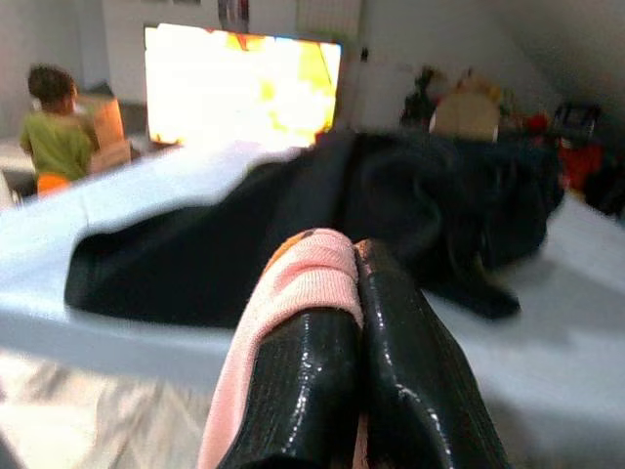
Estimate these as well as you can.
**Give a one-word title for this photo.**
Gripping

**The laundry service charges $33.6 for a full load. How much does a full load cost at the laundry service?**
$33.6

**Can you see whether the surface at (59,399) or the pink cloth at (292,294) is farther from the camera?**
surface at (59,399)

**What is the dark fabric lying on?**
The dark fabric is lying on a pale, flat surface.

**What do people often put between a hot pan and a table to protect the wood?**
A trivet

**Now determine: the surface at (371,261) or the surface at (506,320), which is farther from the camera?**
surface at (506,320)

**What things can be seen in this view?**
A gripper with pink fabric, a dark garment on a pale surface, a bright screen, a child and some background clutter.

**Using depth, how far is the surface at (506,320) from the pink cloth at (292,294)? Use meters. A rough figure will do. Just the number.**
0.26

